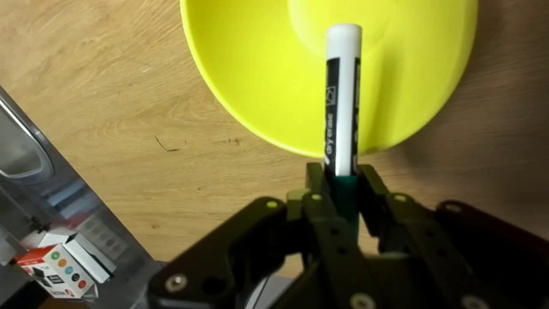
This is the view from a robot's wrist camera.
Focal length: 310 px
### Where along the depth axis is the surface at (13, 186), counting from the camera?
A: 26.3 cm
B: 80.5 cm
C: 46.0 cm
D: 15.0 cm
B

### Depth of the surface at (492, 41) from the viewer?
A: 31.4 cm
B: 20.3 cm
B

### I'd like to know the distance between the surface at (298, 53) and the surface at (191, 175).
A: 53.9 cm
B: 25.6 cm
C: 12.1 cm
B

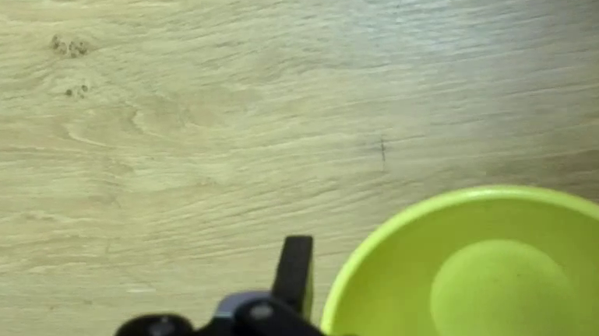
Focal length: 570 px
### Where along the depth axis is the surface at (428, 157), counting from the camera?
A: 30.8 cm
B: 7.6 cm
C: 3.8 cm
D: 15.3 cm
A

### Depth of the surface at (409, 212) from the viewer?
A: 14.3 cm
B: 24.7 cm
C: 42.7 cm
B

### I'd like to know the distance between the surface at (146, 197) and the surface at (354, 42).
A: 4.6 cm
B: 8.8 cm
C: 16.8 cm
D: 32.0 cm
C

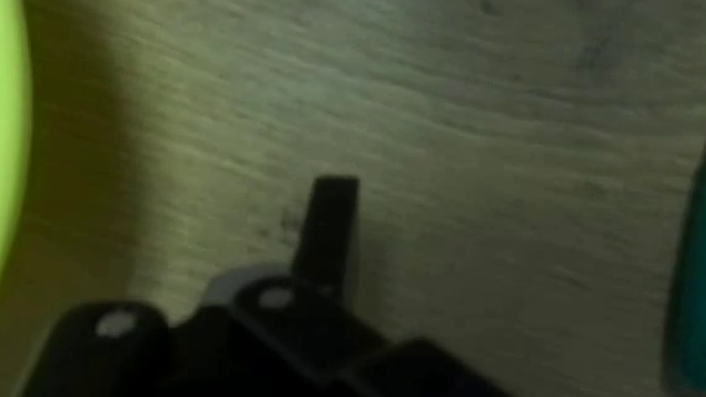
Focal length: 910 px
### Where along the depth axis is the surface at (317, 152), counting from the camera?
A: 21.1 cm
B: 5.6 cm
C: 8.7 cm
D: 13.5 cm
A

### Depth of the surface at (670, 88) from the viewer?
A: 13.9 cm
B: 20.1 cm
B

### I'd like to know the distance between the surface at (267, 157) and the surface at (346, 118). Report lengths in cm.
2.1 cm.

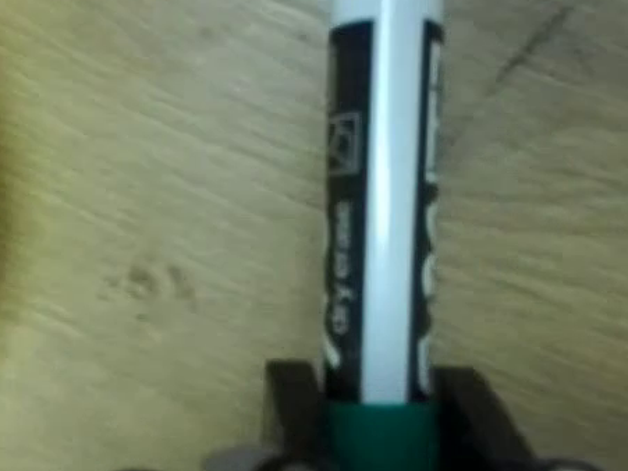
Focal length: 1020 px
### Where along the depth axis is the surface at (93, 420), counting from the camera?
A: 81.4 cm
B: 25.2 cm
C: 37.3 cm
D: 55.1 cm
B

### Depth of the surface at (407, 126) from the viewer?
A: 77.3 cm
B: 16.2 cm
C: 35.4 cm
B

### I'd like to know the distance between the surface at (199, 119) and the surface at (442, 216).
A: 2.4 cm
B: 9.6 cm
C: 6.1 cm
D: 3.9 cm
C

